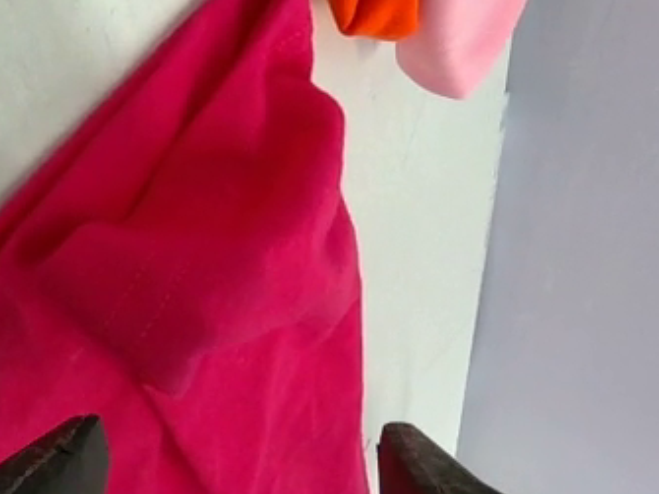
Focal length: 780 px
Input: Given the gripper's current pointing direction, how far ahead of the fingertips is the red cloth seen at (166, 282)?
Output: 2.2 cm
Input: What is the lateral distance, with direction, from the gripper tips to the red cloth?
Output: 1.4 cm to the left
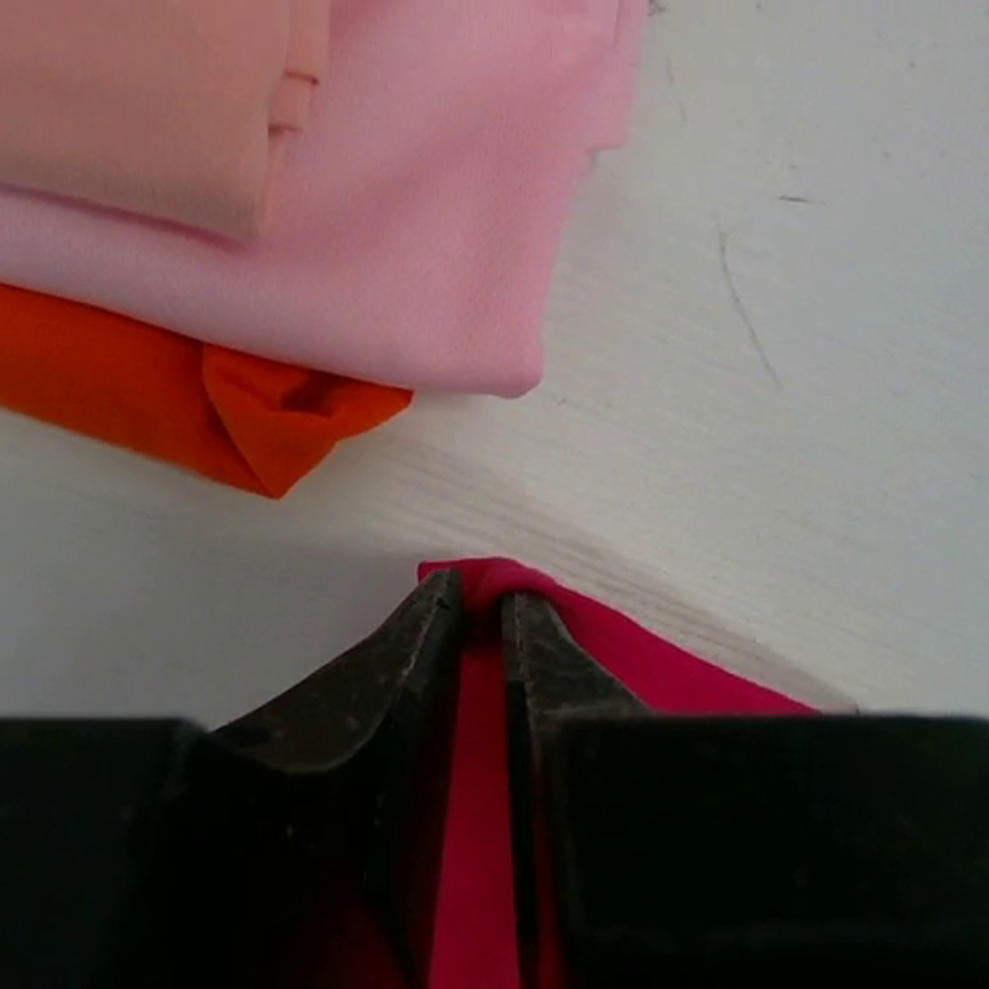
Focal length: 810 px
Input: Given the gripper's current pointing direction, how far ahead of the fingertips is the red cloth seen at (674, 680)?
Output: 0.6 cm
Input: What is the lateral distance, with direction, from the gripper tips to the red cloth seen at (674, 680)?
Output: 4.4 cm to the right
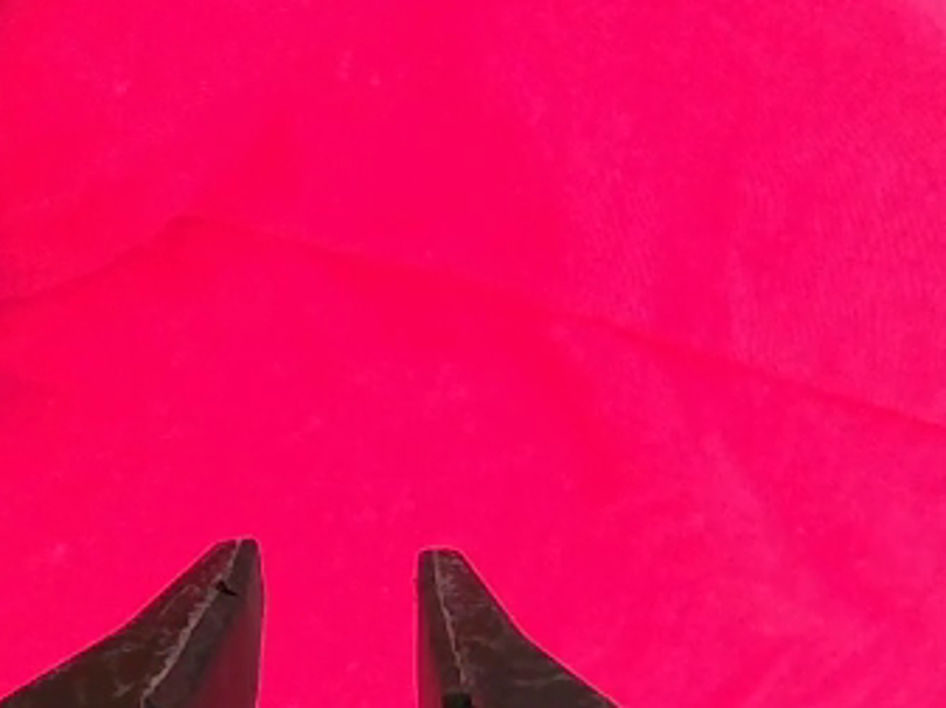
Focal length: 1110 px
Input: Given the gripper's current pointing direction, how far ahead of the fingertips is the red cloth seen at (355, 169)?
Output: 8.6 cm
Input: What is the lateral distance, with direction, from the gripper tips to the red cloth?
Output: 0.1 cm to the right
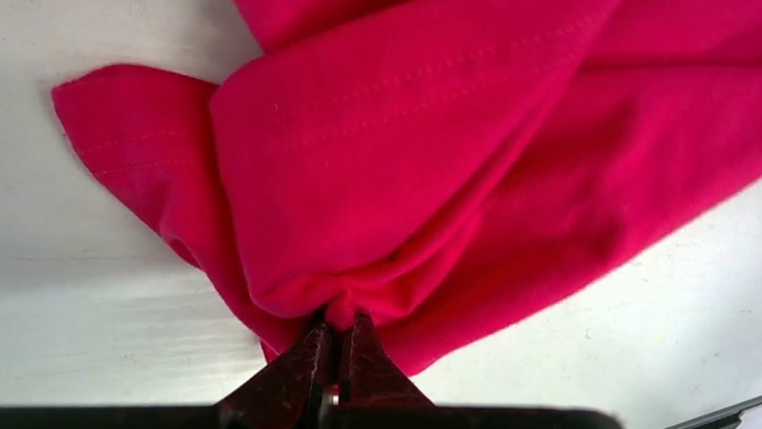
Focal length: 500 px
Input: Given the gripper's current pointing direction, how far ahead of the fingertips is the red cloth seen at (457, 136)?
Output: 3.8 cm
Input: What is the lateral distance, with direction, from the gripper tips to the red cloth?
Output: 3.2 cm to the right
